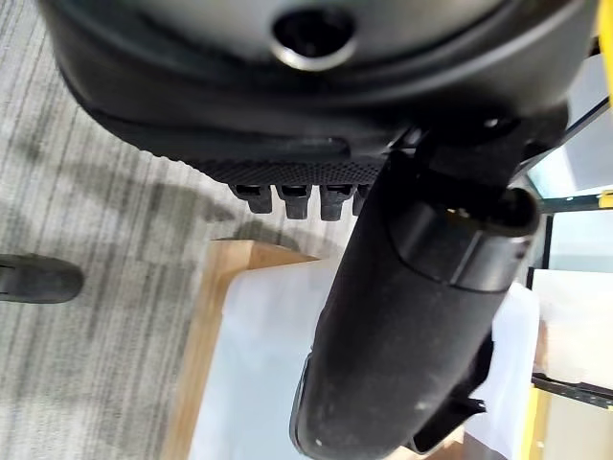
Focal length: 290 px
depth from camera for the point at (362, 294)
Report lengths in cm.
8 cm
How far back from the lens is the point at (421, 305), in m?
0.07 m
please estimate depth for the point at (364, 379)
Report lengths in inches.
3 in
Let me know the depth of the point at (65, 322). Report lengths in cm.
46 cm
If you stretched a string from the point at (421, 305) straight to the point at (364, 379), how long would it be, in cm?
3 cm
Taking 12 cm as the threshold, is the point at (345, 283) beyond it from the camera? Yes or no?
no
